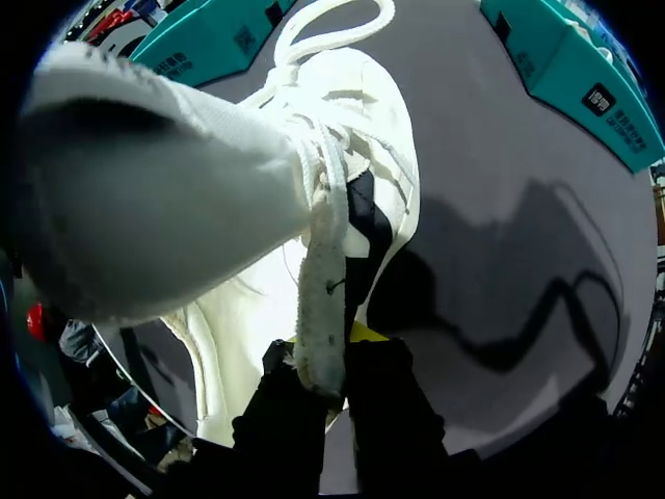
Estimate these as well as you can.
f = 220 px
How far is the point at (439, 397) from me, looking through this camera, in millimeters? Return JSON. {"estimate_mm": 152}
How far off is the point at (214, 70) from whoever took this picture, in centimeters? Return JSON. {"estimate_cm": 22.7}
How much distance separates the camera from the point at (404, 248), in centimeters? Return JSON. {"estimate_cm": 17.4}
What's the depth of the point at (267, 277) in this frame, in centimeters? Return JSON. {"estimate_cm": 18.6}
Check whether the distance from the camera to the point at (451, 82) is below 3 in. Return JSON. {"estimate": false}
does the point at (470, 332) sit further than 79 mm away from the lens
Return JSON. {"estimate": true}
